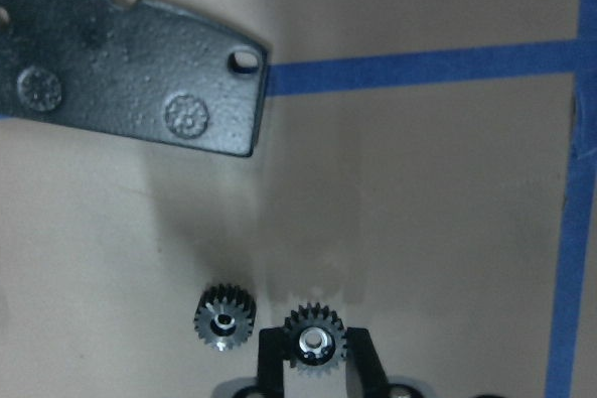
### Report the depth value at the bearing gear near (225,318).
From the lens, the bearing gear near (225,318) is about 170 mm away.

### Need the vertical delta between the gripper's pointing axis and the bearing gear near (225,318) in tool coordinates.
To bring the jaws onto the bearing gear near (225,318) vertically in the wrist view, the gripper should travel 9 mm up.

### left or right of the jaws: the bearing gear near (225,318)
To line up with the bearing gear near (225,318), the gripper must shift left.

